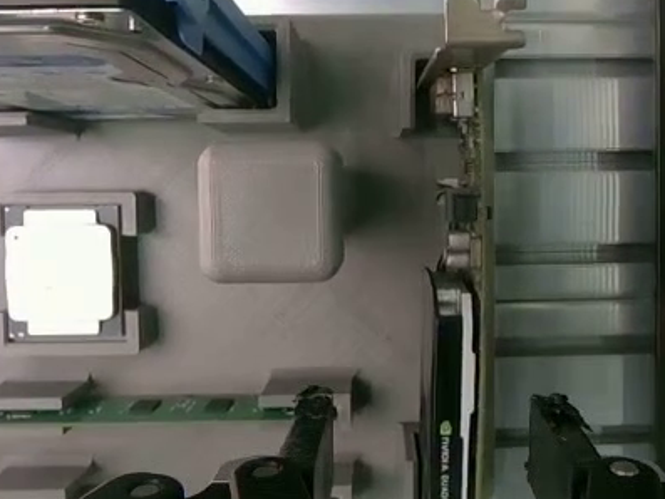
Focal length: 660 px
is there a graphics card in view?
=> yes, there's a graphics card standing on its edge.
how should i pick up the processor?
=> gently, by its edges
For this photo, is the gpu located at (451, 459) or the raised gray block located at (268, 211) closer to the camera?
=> the raised gray block
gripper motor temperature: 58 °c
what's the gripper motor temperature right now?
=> 58 °c
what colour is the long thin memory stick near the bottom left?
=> it's green.
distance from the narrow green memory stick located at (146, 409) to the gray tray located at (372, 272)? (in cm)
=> 10.4 centimetres
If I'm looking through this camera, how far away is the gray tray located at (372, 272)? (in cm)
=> 27.5 centimetres
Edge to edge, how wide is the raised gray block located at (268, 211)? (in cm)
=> 3.0 centimetres
